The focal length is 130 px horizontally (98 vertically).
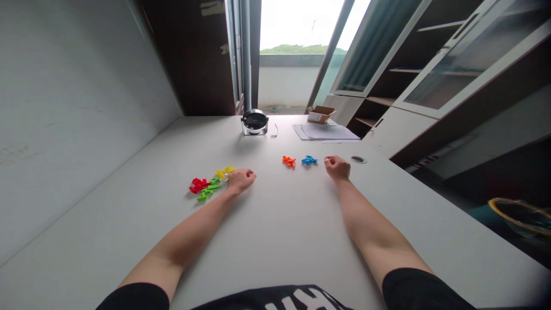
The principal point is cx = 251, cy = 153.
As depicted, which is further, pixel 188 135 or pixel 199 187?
pixel 188 135

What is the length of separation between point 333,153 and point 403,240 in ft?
1.49

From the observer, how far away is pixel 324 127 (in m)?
0.89

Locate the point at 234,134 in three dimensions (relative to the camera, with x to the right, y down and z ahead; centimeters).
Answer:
(-10.4, -15.7, 82.5)

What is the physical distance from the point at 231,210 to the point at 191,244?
5.03 inches

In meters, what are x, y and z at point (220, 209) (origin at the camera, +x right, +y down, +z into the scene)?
(-0.084, 0.198, 0.360)

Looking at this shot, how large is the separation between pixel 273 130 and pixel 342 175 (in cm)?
52.5

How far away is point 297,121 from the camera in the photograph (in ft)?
3.23

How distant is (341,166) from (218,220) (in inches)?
17.79

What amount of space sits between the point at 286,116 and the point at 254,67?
1.18 m

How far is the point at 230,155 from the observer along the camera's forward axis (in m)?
0.64

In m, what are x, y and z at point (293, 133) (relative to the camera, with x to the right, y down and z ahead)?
(0.257, -0.170, 0.827)

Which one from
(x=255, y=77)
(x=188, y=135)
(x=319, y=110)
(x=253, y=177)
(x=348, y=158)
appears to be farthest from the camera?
(x=255, y=77)

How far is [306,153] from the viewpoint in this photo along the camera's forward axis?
652mm

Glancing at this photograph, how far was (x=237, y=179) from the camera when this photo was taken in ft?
1.48

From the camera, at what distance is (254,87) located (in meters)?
1.83

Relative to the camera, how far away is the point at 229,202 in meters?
0.39

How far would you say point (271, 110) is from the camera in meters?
3.02

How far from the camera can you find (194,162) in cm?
58.8

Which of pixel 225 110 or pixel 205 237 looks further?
pixel 225 110

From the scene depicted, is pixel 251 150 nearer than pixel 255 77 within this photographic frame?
Yes

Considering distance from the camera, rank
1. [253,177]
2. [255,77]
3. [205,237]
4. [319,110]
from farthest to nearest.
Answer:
[255,77], [319,110], [253,177], [205,237]

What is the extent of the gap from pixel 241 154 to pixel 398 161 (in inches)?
69.56
